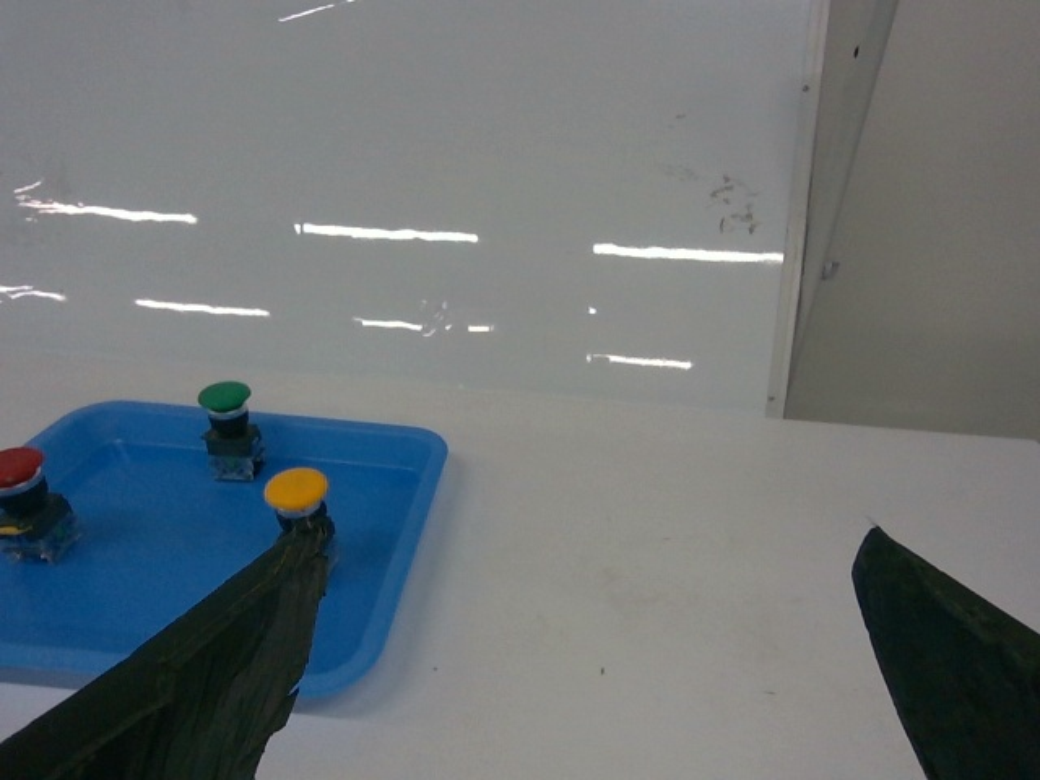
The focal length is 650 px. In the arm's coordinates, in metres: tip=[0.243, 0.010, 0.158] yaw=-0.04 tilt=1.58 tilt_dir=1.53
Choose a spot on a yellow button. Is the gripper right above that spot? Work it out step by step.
Yellow button: at (298, 488)
Where the gripper would land: below the image
Gap right in the image: about -0.149 m
Gap up in the image: about 0.249 m
Image right, in the arm's axes = (cos(yaw), sin(yaw)) = (cos(-0.04), sin(-0.04)) = (0.999, -0.040)
Image up, in the arm's axes = (-sin(yaw), cos(yaw)) = (0.040, 0.999)
Move = gap right * image right + gap up * image up = -0.149 * (0.999, -0.040) + 0.249 * (0.040, 0.999) = (-0.139, 0.255) m
New position = tip + move = (0.243, 0.010) + (-0.139, 0.255) = (0.104, 0.265) m
Distance to move = sqrt((-0.139)^2 + 0.255^2) = 0.290 m
Lined up (within 0.02 m)? 0.290 >= 0.02, so no
